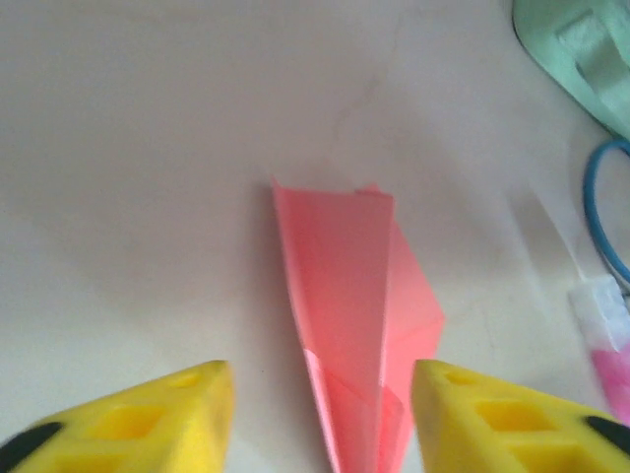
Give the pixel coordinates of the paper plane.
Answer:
(345, 296)

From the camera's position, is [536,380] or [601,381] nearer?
[536,380]

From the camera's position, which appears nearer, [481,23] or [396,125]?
[396,125]

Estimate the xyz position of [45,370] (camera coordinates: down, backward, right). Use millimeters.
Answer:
(57, -163, -115)

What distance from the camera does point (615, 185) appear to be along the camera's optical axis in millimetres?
426

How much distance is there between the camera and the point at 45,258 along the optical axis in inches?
6.71

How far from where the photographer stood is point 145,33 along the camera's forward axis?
213mm

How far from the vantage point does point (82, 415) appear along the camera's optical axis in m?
0.067

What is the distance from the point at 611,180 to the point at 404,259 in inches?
12.65

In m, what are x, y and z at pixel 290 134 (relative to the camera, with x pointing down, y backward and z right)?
(-0.064, -0.243, -0.015)

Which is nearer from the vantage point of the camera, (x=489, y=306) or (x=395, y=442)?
(x=395, y=442)

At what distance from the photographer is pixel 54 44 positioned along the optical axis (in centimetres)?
19.0

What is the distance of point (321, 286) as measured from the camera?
8.09 inches

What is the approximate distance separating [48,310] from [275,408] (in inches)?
4.62

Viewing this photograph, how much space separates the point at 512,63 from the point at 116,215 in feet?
1.261

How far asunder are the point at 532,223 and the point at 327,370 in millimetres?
246

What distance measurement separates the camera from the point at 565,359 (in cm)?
32.5

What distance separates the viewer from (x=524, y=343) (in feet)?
0.998
